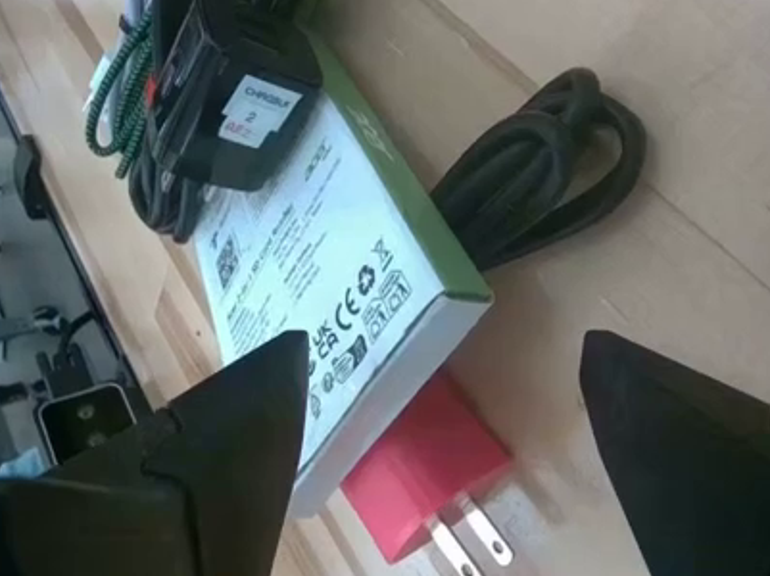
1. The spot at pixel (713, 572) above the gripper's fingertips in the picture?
no
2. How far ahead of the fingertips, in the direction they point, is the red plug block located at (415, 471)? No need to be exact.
25 millimetres
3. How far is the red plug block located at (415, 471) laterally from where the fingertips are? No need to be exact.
left: 4 millimetres
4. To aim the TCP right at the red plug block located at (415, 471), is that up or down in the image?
down
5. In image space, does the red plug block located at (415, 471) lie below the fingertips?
yes
